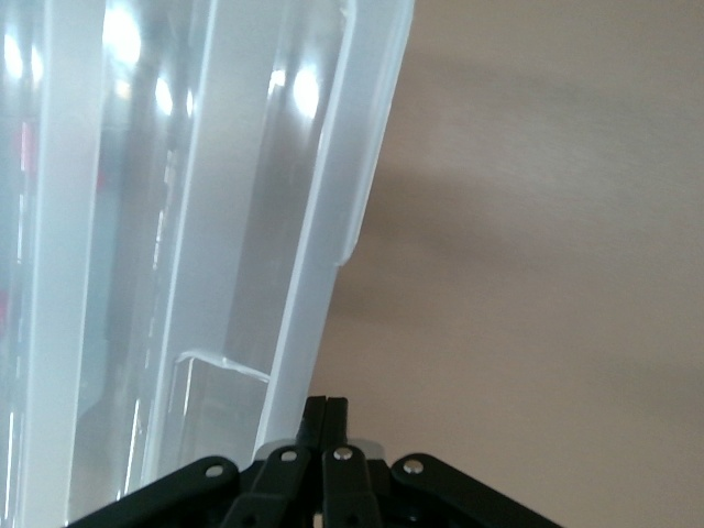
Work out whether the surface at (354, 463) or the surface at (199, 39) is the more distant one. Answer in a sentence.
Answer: It would be the surface at (199, 39).
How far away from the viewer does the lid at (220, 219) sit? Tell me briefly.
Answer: Approximately 22.3 cm.
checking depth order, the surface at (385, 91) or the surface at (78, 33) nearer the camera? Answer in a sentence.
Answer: The nearer one is the surface at (385, 91).
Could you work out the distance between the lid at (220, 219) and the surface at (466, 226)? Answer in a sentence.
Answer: The distance is about 16.6 cm.
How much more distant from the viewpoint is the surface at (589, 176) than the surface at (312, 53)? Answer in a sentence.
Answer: The surface at (589, 176) is farther by 5.7 cm.
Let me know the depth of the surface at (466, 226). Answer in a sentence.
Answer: The surface at (466, 226) sits about 29.7 cm away.
